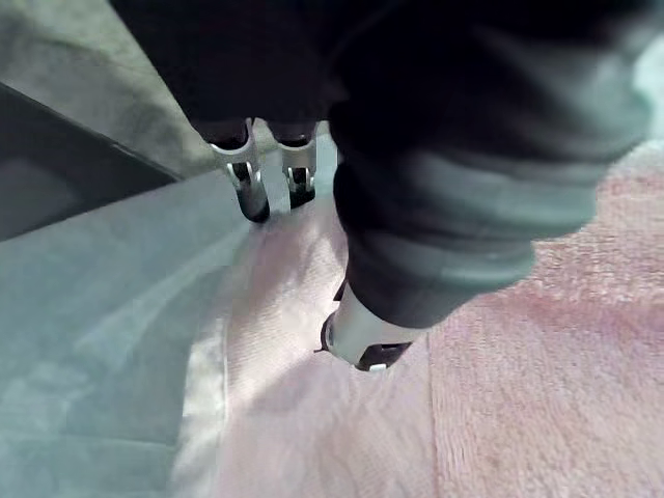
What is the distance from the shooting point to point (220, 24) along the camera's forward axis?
0.205 feet

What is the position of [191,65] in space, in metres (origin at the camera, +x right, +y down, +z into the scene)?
(-0.035, -0.045, 0.073)

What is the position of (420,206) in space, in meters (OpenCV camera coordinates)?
(0.013, -0.009, 0.051)

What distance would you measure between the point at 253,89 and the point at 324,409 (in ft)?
0.430

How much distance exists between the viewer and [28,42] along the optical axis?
0.383 feet

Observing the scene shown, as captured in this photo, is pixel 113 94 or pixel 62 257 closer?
pixel 113 94

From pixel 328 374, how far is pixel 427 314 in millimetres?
96

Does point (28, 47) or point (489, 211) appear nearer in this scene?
point (489, 211)

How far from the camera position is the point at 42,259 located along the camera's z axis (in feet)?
0.721

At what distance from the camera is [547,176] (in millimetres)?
49

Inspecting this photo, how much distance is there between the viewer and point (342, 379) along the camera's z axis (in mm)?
150

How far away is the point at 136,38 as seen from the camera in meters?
0.063

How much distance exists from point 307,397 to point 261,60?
0.136 metres

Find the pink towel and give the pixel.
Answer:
[520,394]

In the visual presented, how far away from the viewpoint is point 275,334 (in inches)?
6.24

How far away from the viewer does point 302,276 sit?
16.1 centimetres

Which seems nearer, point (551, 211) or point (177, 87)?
point (551, 211)

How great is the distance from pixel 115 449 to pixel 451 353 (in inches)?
7.85
